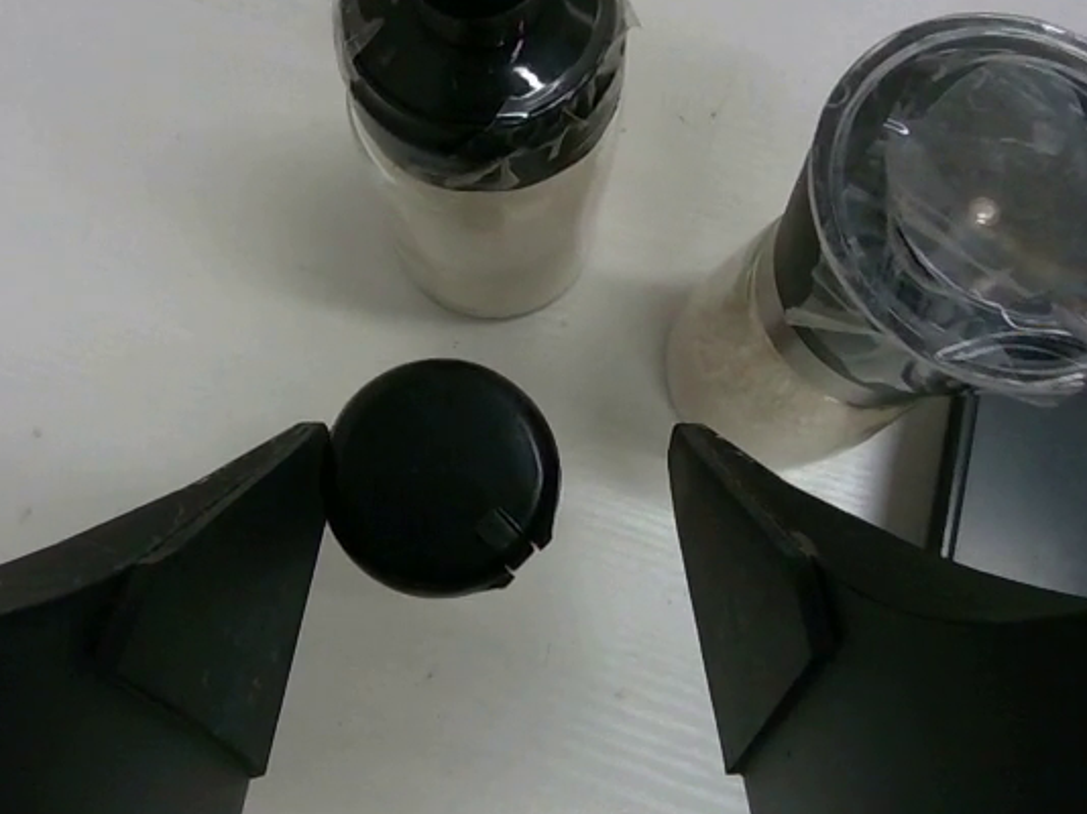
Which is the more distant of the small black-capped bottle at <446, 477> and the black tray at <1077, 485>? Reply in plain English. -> Between the small black-capped bottle at <446, 477> and the black tray at <1077, 485>, the more distant from the lens is the black tray.
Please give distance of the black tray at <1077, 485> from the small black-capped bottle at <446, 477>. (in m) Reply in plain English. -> The estimated distance from the small black-capped bottle at <446, 477> to the black tray at <1077, 485> is 0.214 m.
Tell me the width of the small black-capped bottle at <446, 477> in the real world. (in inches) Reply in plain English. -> The width across the small black-capped bottle at <446, 477> works out to 1.6 in.
